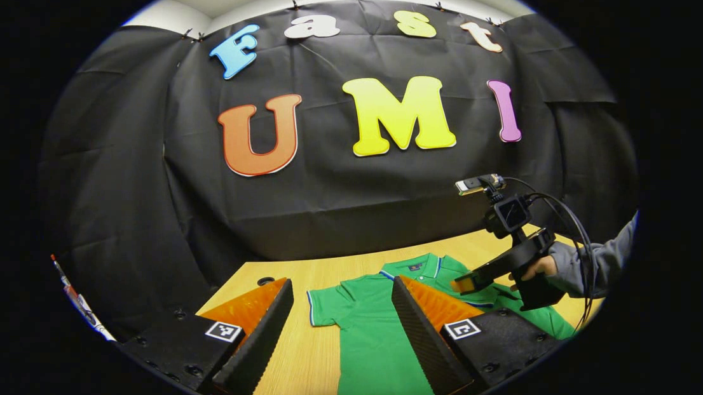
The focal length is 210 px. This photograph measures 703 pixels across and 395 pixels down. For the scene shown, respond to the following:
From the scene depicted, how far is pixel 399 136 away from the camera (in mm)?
596

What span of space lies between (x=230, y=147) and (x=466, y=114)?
0.824 metres

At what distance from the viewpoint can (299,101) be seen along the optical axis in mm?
580

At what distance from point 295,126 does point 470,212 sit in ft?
2.201

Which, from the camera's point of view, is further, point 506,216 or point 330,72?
point 330,72

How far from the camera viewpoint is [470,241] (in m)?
0.573

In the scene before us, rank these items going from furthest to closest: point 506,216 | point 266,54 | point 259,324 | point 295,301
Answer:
point 266,54
point 295,301
point 506,216
point 259,324

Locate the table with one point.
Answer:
(307,354)

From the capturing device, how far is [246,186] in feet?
1.942

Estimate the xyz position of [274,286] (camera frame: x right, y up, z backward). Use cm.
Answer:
(-5.6, -7.4, -12.7)

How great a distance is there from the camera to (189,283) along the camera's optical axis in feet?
1.698

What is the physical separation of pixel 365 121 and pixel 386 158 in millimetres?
146

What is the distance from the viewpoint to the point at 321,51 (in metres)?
0.563

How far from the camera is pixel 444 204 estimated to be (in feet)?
2.028

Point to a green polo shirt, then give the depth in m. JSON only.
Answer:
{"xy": [370, 347], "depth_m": 0.246}

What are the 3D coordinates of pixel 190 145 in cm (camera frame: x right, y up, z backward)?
(-57.5, 21.6, -53.6)

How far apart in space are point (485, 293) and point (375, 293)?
0.808 feet

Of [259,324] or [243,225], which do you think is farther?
[243,225]

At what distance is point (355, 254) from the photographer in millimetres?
636
